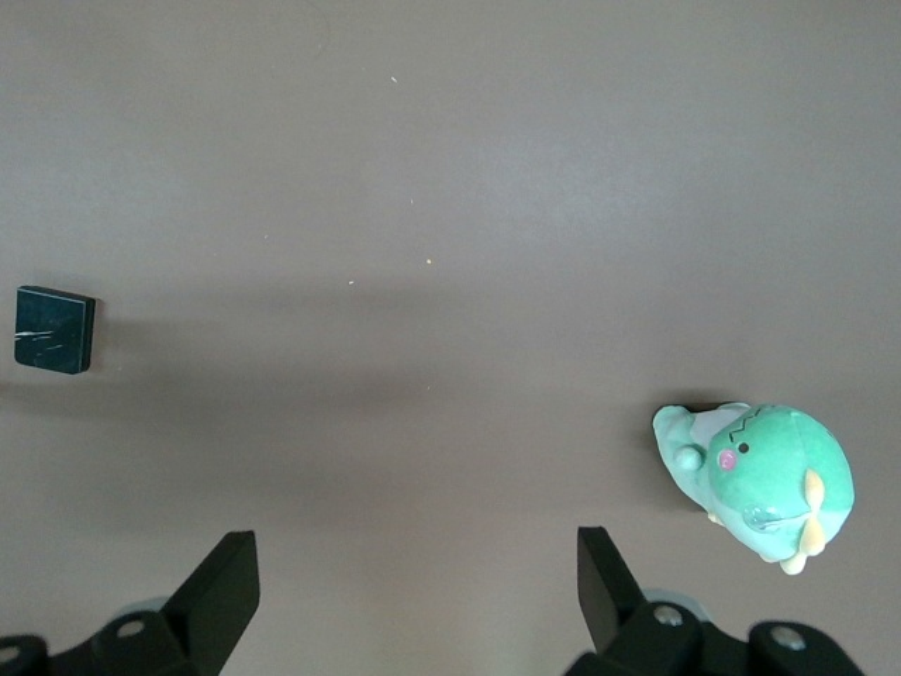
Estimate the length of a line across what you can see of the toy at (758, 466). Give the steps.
Physical size ~ 18.1 cm
Edges: (680, 406), (841, 529)
Size in pixels = sqrt((841 - 680)**2 + (529 - 406)**2) = 203 px
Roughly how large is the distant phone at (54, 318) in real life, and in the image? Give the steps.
Physical size ~ 8.6 cm
Edges: (49, 370), (57, 290)
Size in pixels = sqrt((57 - 49)**2 + (370 - 290)**2) = 80 px
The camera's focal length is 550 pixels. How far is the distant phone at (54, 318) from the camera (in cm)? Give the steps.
Distance = focal length * physical size / size in pixels = 550 * 8.6 / 80 = 59.1 cm
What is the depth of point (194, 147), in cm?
54.3
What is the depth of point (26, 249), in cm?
56.8
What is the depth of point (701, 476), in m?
0.492
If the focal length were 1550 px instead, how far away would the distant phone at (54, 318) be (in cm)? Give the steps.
Distance = focal length * physical size / size in pixels = 1550 * 8.6 / 80 = 166.6 cm
